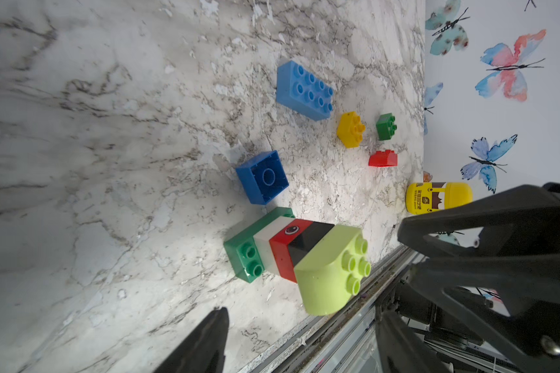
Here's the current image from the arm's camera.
tool-frame planar fingertip move to the long blue brick at (304,90): Right by 4 mm and up by 77 mm
Image vertical correction to aim the fingers at the upturned blue square: Up
the lime brick at (326,270) up/down from approach axis (gripper frame): Up by 3 mm
required lateral move for the upturned blue square: Left
